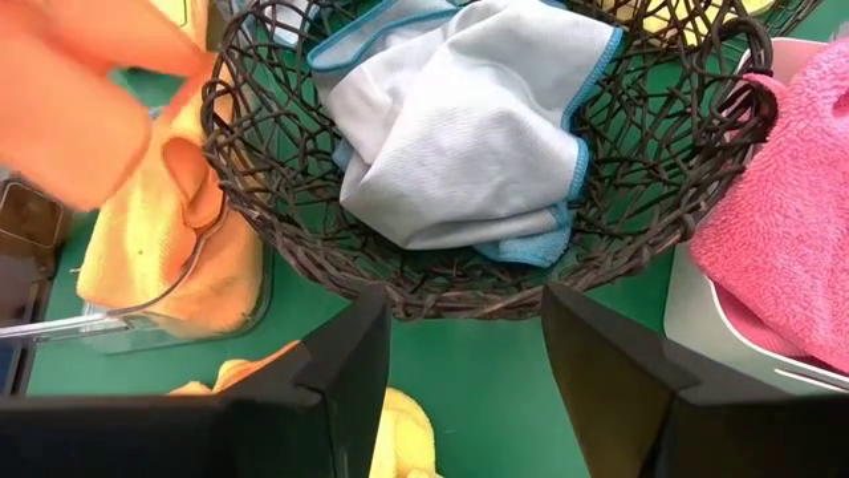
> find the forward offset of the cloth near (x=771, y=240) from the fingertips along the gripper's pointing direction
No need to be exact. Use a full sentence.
Counting only the direction the gripper points, the cloth near (x=771, y=240) is ahead of the jaw tips by 9 centimetres.
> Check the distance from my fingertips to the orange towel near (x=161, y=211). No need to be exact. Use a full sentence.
The Euclidean distance from the gripper fingertips to the orange towel near (x=161, y=211) is 22 centimetres.
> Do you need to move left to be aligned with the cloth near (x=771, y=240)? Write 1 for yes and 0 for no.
0
